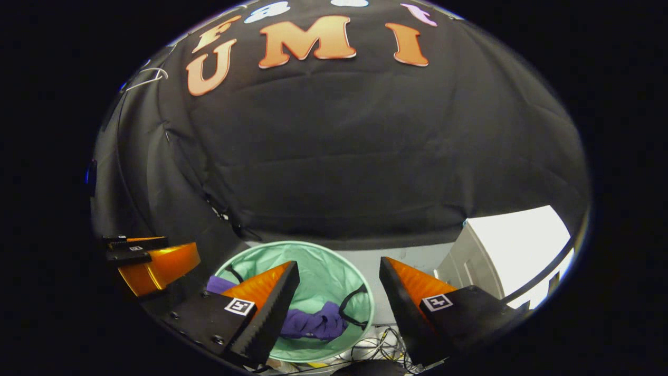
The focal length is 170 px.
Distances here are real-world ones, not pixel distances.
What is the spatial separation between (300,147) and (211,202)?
0.719 meters

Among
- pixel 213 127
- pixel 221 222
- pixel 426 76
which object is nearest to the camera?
pixel 426 76

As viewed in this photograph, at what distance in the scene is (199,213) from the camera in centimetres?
73.3

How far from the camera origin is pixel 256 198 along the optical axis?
0.823 metres

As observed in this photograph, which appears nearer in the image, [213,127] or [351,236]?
[213,127]

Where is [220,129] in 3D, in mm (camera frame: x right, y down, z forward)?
(-516, -306, 598)

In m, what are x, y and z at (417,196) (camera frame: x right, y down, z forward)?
(0.450, 0.051, 0.835)

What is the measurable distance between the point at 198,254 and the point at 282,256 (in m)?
0.649

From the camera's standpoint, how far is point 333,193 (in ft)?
2.634

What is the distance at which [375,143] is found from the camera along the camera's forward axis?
665 millimetres

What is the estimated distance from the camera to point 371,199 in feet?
2.741

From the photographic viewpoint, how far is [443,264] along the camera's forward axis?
38.8 cm

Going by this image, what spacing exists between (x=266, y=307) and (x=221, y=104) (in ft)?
2.643

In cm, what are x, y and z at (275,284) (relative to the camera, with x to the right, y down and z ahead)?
(-4.2, 7.8, 9.7)

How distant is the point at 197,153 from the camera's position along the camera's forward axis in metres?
0.676

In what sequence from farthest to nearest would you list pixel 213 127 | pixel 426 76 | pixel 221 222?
pixel 221 222
pixel 213 127
pixel 426 76

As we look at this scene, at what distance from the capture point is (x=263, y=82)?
0.492 metres

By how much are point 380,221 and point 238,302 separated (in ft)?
3.103

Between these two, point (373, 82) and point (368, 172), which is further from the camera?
point (368, 172)

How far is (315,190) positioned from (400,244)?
28.99 inches

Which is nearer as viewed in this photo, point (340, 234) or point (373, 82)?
point (373, 82)

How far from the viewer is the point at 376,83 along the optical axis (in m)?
0.518

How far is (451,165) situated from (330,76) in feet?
2.432
